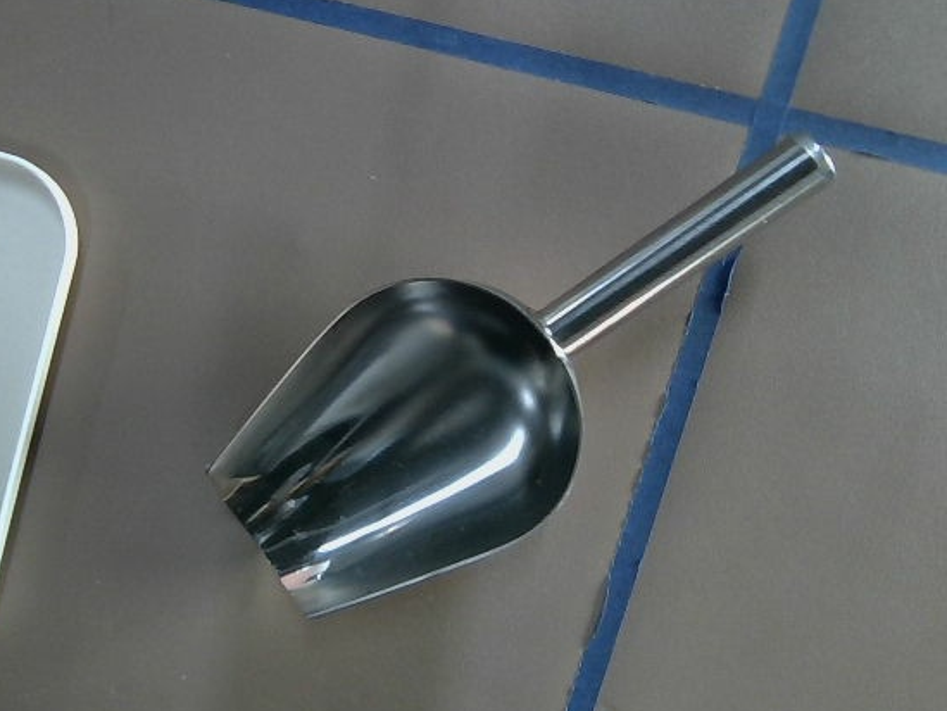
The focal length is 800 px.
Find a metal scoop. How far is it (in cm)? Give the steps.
Position in the image: (413, 444)
Edge pixels: (257, 540), (828, 159)
Apparent span = √((828 − 257)² + (540 − 159)²) = 686 px
True span ≈ 24.0 cm
Distance = focal length × true span / apparent span = 800 × 24.0 / 686 = 28.0 cm
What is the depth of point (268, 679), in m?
0.329
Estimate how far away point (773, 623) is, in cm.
29.5
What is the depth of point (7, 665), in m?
0.347
